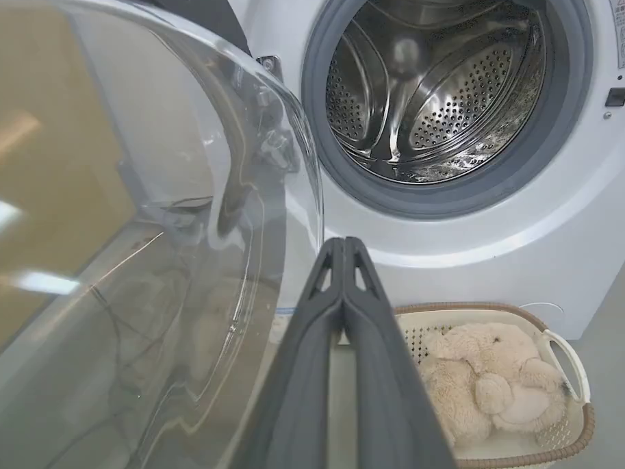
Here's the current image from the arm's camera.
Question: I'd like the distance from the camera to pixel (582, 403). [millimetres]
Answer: 387 mm

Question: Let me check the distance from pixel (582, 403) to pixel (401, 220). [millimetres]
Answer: 337 mm

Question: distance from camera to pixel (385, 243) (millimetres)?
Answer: 518 mm

